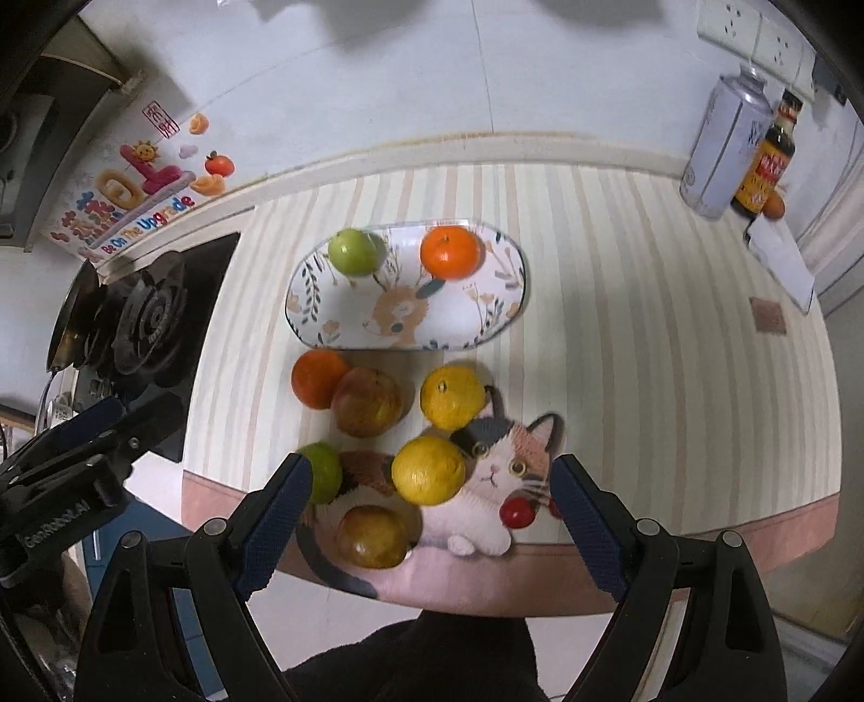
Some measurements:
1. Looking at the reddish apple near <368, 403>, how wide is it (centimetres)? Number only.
6.6
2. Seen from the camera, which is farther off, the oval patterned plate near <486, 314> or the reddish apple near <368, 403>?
oval patterned plate
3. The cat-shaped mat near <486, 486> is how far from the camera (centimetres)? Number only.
29.6
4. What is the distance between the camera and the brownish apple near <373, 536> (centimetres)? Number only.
25.2
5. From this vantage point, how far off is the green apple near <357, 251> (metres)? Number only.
0.340
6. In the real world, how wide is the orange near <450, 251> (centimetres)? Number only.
6.8
